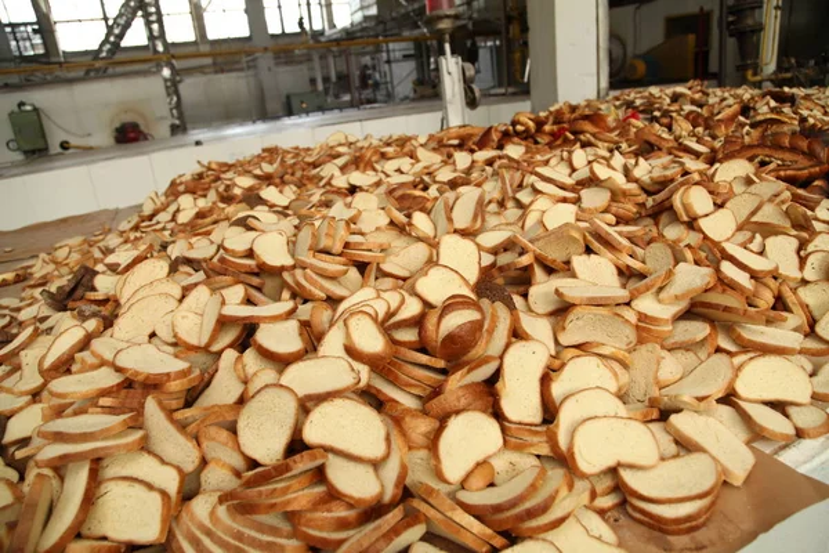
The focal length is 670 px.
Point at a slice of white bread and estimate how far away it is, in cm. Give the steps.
Location: (90, 448)
Edges: (33, 459), (147, 437)
Size in the image = √((147 - 33)² + (459 - 437)²) = 116 px
Real size ≈ 12.0 cm
Depth = focal length · real size / size in the image = 670 · 12.0 / 116 = 69.3 cm
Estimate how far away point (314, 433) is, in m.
0.692
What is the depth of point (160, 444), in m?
0.719
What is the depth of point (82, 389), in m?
0.759
